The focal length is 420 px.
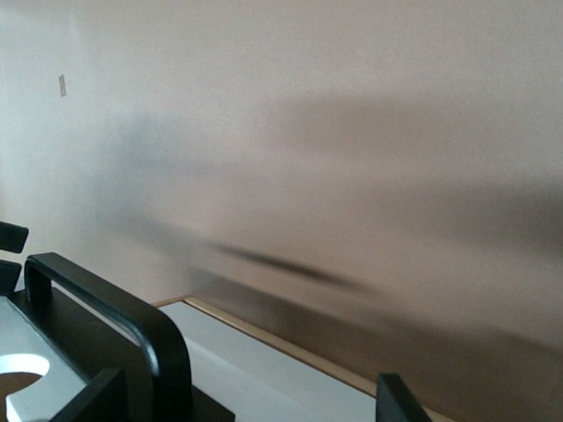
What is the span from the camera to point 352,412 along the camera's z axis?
0.185 metres

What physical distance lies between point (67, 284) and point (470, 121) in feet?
0.724

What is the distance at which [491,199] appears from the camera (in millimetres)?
206

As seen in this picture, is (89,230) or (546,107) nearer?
(546,107)

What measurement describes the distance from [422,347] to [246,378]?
11.0cm

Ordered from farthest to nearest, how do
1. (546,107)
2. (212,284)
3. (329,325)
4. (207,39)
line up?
(212,284) > (207,39) > (329,325) > (546,107)

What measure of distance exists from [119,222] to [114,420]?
426 mm

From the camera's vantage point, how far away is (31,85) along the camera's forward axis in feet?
2.401

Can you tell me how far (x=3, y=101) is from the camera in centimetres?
88.1

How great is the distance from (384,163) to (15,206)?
3.011ft

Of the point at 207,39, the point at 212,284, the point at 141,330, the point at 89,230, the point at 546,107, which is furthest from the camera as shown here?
the point at 89,230

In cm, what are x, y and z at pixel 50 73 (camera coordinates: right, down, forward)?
(-35.2, -20.9, 65.1)

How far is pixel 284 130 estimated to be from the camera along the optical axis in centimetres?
30.6

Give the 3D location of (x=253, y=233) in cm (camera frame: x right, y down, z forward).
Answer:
(-2.3, 1.8, 34.3)

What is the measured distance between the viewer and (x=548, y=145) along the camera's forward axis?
186mm

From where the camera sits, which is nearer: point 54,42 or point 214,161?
point 214,161

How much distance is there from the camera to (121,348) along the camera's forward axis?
0.669 ft

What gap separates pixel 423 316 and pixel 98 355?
17.3 centimetres

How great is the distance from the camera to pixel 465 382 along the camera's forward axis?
225 mm

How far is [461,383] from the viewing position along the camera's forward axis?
0.741 ft

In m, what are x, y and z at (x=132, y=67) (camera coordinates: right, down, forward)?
(-0.161, -0.155, 0.462)

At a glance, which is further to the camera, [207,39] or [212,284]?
[212,284]
